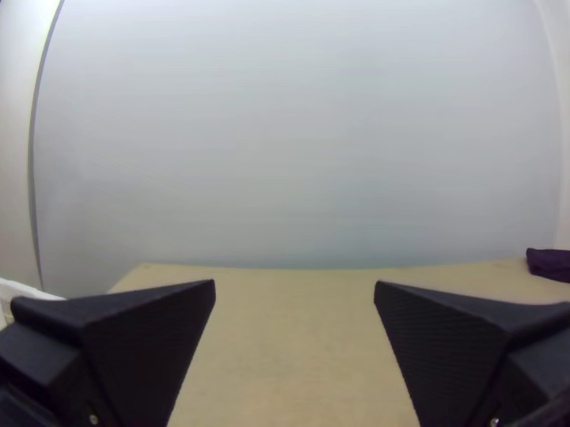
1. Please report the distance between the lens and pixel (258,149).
It's about 56.1 cm away.
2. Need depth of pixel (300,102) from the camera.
55.0 cm.
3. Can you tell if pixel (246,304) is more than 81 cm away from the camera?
no
